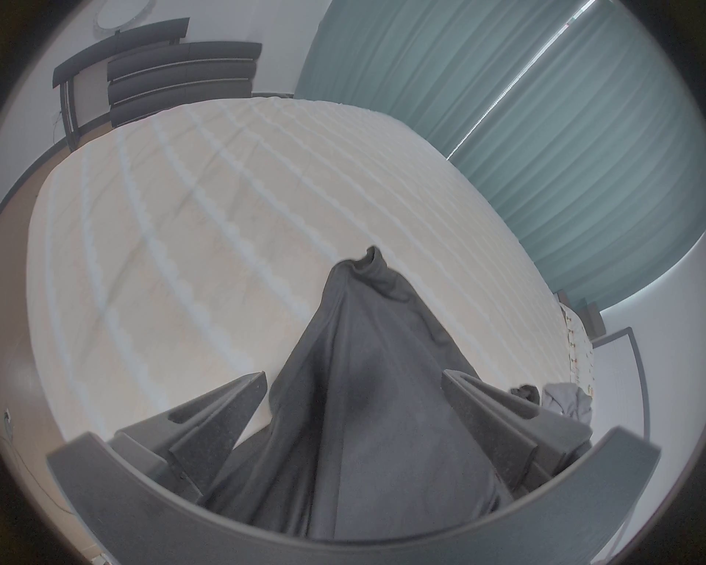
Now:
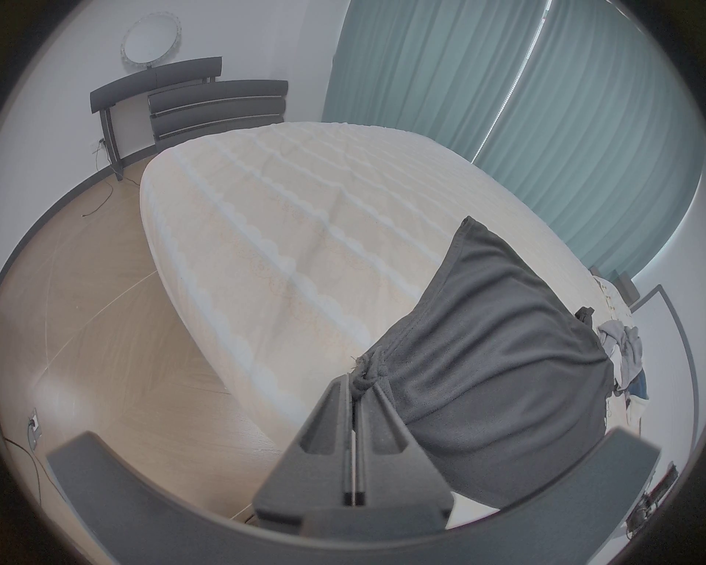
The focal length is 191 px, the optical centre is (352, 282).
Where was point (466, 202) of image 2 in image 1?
[390, 223]
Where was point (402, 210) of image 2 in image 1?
[225, 263]
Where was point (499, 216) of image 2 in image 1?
[444, 241]
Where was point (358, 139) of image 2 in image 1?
[269, 121]
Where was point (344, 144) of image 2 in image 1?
[235, 132]
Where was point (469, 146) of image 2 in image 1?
[450, 138]
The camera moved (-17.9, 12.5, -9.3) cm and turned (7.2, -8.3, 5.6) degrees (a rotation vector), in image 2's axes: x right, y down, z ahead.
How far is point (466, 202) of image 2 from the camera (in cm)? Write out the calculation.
In image 1: (390, 223)
Lens distortion: too large to triangulate
Depth by eye ~ 40.4 cm
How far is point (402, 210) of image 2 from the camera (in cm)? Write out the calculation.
In image 1: (225, 263)
Lens distortion: too large to triangulate
Depth by eye ~ 28.1 cm
